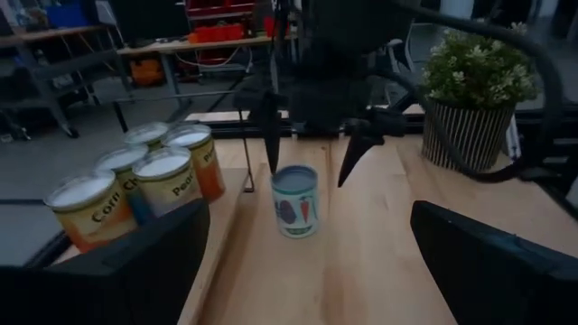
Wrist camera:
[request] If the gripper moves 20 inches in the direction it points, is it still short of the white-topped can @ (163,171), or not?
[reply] No
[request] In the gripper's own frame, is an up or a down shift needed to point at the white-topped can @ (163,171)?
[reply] Down
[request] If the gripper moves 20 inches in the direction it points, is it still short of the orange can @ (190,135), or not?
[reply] No
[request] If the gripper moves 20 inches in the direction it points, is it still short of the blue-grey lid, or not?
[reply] No
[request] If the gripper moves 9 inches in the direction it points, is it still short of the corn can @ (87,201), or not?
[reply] No
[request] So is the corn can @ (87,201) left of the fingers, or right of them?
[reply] Left
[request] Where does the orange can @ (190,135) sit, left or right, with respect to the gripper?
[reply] Left
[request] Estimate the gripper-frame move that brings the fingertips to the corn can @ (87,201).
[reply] 8.6 inches left, 3.2 inches down, 6.6 inches forward
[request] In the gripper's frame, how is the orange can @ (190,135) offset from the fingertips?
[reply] 5.8 inches left, 1.7 inches down, 11.3 inches forward
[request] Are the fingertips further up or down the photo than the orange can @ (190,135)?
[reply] Down
